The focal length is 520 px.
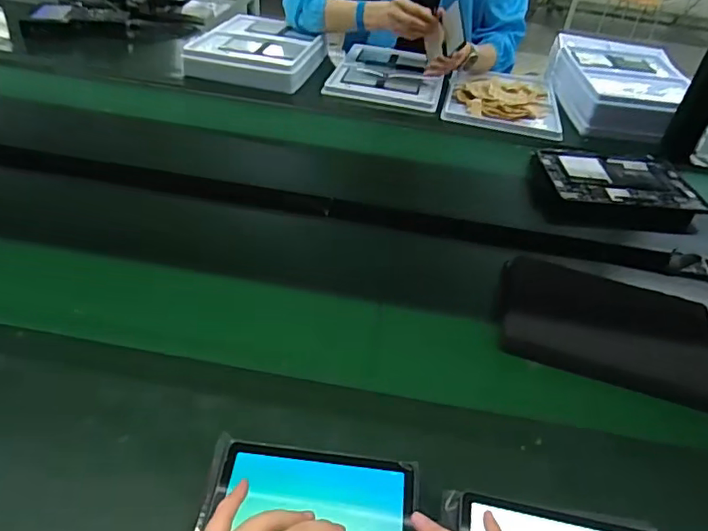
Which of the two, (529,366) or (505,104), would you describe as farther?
(505,104)

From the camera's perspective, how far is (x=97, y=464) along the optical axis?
19.02 inches

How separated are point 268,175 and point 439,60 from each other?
1.403 ft

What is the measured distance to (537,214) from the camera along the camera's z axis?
3.013 feet

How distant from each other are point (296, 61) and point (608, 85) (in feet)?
2.103

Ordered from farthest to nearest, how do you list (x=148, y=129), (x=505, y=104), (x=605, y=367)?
1. (x=505, y=104)
2. (x=148, y=129)
3. (x=605, y=367)

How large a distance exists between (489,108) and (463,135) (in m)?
0.130

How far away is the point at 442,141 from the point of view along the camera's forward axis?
1026mm

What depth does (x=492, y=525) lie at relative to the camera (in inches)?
15.68

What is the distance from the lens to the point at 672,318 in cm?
64.7

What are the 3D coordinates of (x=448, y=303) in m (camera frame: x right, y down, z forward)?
(0.119, 0.047, 0.657)

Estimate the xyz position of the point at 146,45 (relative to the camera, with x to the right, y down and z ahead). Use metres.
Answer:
(-0.516, -0.547, 1.306)

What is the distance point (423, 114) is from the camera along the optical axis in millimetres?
1073

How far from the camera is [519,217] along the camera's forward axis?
3.089 ft

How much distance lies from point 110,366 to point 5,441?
11.2 cm

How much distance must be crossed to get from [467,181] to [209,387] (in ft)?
2.089

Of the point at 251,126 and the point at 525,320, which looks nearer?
the point at 525,320

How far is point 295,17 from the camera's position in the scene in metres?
1.238

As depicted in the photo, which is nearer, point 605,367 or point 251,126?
point 605,367

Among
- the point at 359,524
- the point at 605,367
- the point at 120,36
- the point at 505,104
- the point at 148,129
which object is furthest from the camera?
the point at 120,36

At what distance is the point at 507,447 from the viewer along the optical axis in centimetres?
52.4

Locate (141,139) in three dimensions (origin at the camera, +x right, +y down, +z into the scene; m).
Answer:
(-0.400, -0.237, 0.987)

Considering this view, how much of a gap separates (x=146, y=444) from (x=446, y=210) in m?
0.695
